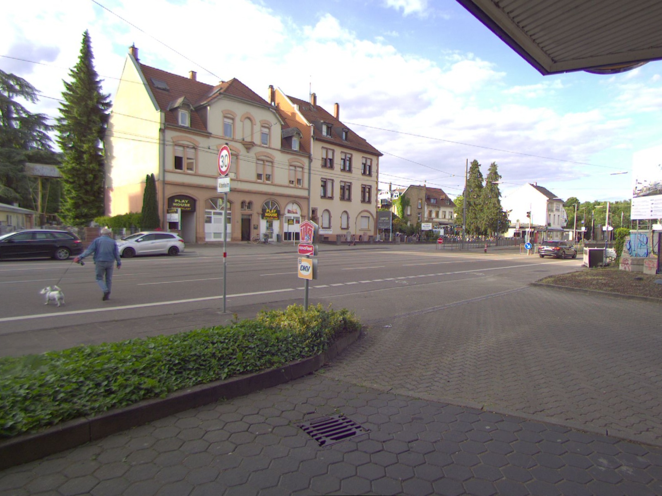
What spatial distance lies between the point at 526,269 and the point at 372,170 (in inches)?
1426

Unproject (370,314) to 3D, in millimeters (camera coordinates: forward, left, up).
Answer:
(8717, -857, -1369)

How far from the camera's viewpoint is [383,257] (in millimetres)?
25211

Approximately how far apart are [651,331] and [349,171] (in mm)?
44760

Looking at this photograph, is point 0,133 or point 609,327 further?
point 0,133

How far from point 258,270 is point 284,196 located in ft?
89.0

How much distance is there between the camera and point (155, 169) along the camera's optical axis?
33.5 meters

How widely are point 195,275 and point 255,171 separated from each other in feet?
106

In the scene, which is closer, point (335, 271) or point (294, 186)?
point (335, 271)

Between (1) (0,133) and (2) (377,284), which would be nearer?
(2) (377,284)

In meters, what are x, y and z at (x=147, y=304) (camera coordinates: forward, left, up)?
(9.68, 4.20, -1.26)

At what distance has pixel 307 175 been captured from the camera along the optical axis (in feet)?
147

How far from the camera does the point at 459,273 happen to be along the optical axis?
17.3m

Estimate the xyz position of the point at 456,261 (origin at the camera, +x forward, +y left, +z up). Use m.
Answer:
(23.36, -7.38, -0.72)

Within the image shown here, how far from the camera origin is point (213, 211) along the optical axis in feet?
123

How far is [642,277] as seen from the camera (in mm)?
12188

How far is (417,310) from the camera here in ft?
29.6

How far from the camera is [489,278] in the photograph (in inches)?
606

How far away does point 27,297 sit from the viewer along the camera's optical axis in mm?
9909

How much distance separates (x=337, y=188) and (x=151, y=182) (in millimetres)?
21282

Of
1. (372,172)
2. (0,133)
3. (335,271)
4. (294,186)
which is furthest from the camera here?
(0,133)

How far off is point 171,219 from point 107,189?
7777 mm

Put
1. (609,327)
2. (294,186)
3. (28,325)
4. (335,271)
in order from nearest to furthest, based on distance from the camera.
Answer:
1. (609,327)
2. (28,325)
3. (335,271)
4. (294,186)
